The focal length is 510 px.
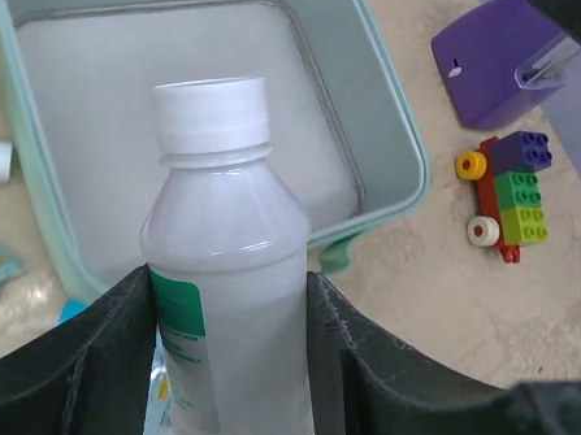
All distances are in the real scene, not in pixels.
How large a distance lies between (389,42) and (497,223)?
20.2 cm

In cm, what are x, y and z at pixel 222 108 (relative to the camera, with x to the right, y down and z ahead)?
(-1.5, -2.5, 11.3)

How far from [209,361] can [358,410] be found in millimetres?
58

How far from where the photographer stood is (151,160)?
0.352 m

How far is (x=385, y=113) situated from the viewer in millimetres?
382

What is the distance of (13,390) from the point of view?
68 millimetres

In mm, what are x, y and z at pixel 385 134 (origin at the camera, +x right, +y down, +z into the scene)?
(71, -63, 387)

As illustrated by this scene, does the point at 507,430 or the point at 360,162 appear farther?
the point at 360,162

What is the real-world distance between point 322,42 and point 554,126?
0.331 m

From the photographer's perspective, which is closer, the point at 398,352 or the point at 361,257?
the point at 398,352

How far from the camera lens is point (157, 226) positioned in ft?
0.401

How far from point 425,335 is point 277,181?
343 millimetres

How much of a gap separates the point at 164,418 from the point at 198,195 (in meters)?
0.236

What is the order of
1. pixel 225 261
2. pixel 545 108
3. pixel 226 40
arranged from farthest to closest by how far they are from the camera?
pixel 545 108, pixel 226 40, pixel 225 261

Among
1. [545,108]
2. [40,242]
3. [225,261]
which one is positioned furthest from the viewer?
[545,108]

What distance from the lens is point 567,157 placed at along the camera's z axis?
1.923 feet

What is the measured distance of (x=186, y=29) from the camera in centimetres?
39.1

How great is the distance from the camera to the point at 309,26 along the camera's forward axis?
0.424 metres

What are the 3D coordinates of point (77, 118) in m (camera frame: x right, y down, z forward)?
(-0.146, -0.067, 0.334)

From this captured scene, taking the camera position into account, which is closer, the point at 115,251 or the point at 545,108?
the point at 115,251

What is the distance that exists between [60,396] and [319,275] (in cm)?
7.9

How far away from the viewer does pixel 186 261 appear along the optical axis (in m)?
0.116

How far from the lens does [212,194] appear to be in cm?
11.7
